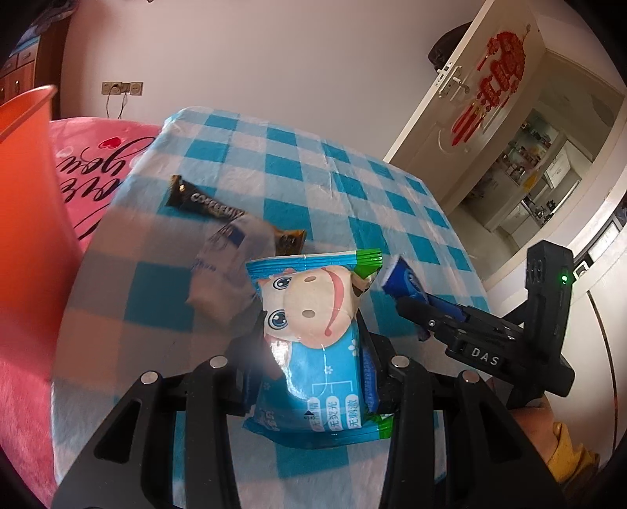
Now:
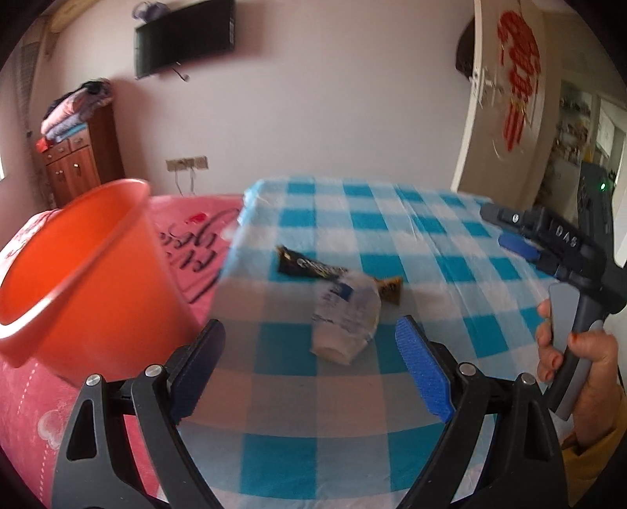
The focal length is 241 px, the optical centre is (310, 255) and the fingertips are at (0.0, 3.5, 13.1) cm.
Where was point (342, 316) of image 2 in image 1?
[228, 264]
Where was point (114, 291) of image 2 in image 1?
out of view
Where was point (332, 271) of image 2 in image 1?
[228, 211]
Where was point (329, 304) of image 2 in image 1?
[215, 248]
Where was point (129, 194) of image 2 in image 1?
[33, 99]
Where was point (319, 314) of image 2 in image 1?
[201, 258]
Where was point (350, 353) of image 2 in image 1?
[230, 311]
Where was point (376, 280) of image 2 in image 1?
[275, 230]
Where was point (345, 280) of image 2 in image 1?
[237, 222]
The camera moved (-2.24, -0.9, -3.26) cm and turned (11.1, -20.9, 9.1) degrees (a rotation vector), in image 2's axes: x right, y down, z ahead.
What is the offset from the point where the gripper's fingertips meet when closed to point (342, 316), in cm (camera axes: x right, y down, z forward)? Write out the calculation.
Same point in image 1: (228, 264)
Lens distortion: too large to triangulate
Estimated depth: about 21.6 cm
Right of the camera: about 3.0 cm
Down from the camera: about 5.6 cm
From the fingertips = (right, down, depth) - fingertips = (3.0, 5.6, 21.6) - (0.0, 3.5, 13.1) = (3.0, 2.1, 8.5) cm
Between the fingers? no
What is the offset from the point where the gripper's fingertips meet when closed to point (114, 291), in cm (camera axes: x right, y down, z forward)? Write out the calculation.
Same point in image 1: out of view, so can't triangulate
Estimated depth: about 11.5 cm
Right of the camera: about -12.5 cm
Down from the camera: about 2.3 cm
From the fingertips = (right, down, depth) - fingertips = (-12.5, 2.3, 11.5) - (0.0, 3.5, 13.1) = (-12.5, -1.2, -1.6) cm
Between the fingers? no
